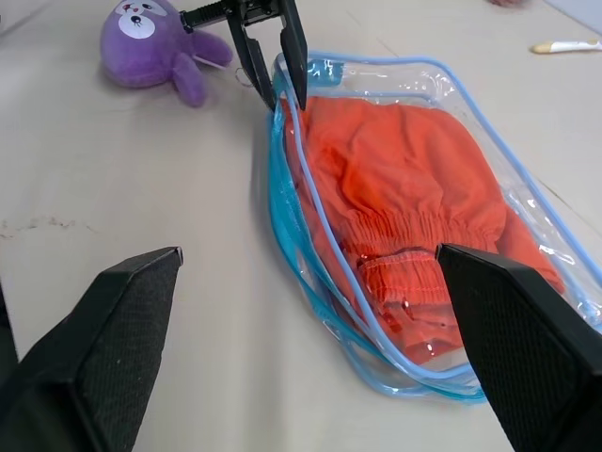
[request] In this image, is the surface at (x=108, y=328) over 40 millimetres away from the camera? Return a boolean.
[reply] true
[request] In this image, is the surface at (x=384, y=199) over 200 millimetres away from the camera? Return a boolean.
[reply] true
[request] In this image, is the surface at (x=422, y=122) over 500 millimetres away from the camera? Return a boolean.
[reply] false
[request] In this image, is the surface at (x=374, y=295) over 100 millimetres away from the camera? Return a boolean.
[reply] true
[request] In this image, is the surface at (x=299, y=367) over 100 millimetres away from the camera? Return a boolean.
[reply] true
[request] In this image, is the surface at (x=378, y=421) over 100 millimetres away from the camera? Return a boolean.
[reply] true
